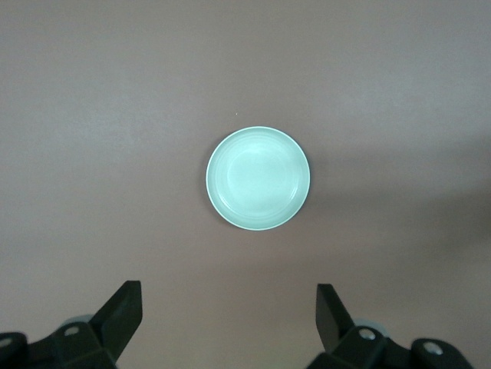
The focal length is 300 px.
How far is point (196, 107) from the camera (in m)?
0.516
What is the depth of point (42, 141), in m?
0.524
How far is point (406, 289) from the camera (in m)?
0.567
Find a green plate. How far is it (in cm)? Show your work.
Location: (258, 173)
Endpoints: (258, 126), (258, 230)
Apparent span = 230 − 126 = 104 px
Real span ≈ 18.2 cm
Depth = focal length × real span ÷ apparent span = 300 × 18.2 ÷ 104 = 52.5 cm
